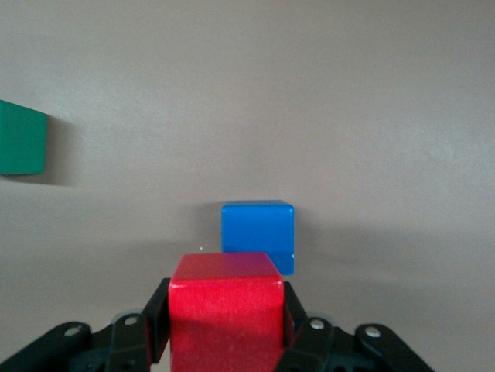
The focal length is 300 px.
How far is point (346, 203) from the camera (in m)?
0.255
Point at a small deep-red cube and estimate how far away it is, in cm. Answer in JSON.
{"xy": [225, 311], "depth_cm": 13.8}
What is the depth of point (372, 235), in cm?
25.7
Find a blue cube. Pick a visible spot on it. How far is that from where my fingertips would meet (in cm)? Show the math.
Where the fingertips would meet: pixel (229, 296), depth: about 16.4 cm
Blue cube: pixel (257, 235), depth: about 20.9 cm
Ahead = object depth - fingertip depth = 20.9 - 16.4 = 4.5 cm
Right of the fingertips: about 1.6 cm
Down from the fingertips: about -2.6 cm
Total distance = sqrt(ahead^2 + right^2 + down^2) = sqrt(4.5^2 + 1.6^2 + (-2.6)^2) = 5.4 cm
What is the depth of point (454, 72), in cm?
25.4
